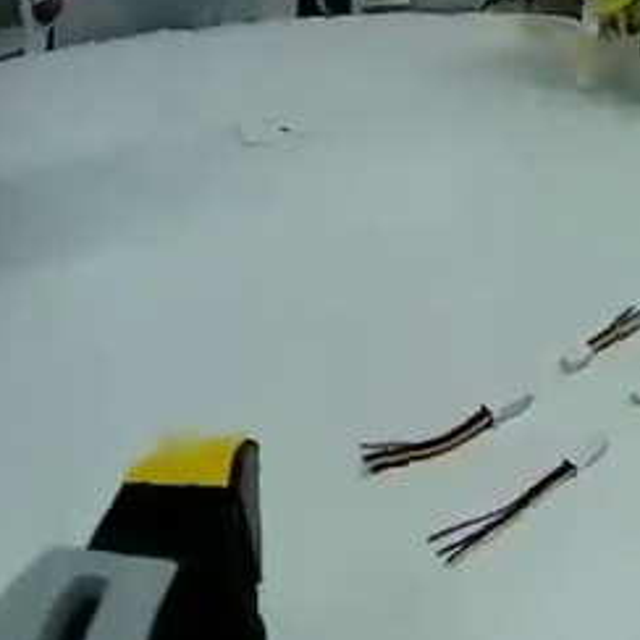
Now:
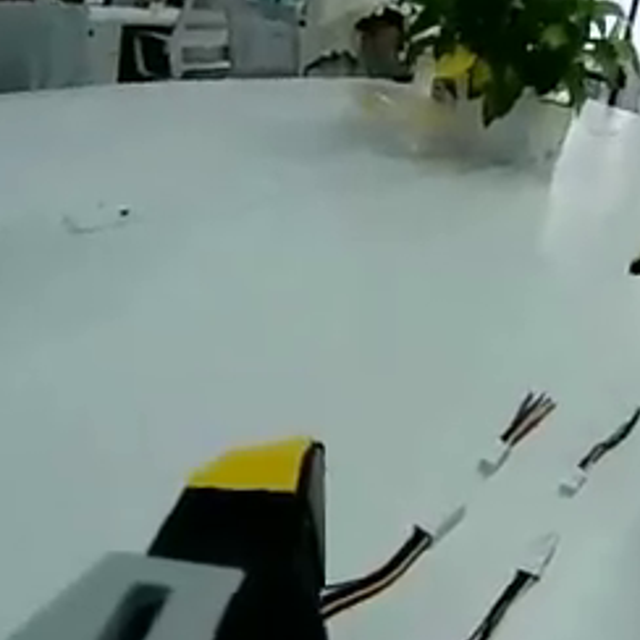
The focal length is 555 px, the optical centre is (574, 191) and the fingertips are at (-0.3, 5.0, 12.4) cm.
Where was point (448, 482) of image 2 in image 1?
[523, 373]
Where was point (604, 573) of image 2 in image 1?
out of view
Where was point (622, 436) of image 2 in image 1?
out of view
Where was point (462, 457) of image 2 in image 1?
[544, 354]
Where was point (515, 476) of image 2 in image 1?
[591, 378]
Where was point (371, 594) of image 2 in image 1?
[425, 456]
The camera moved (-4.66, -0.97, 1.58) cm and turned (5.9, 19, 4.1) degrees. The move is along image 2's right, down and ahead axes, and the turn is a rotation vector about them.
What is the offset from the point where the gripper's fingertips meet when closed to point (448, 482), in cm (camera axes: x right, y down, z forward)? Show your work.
Same point in image 1: (523, 373)
Lens distortion: too large to triangulate
Estimated depth ~ 24.0 cm
Right of the camera ~ -6.2 cm
Down from the camera ~ 14.2 cm
Offset = (right, down, depth) - fingertips = (-6.2, 14.2, 24.0) - (-0.3, 5.0, 12.4) = (-5.9, 9.2, 11.6) cm
Would closing now pinch that exact spot? no
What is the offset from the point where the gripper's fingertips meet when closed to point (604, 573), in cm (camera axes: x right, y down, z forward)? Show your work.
Same point in image 1: out of view, so can't triangulate
Estimated depth ~ 20.6 cm
Right of the camera ~ 1.3 cm
Down from the camera ~ 17.1 cm
Offset = (right, down, depth) - fingertips = (1.3, 17.1, 20.6) - (-0.3, 5.0, 12.4) = (1.6, 12.1, 8.2) cm
Would closing now pinch that exact spot? no
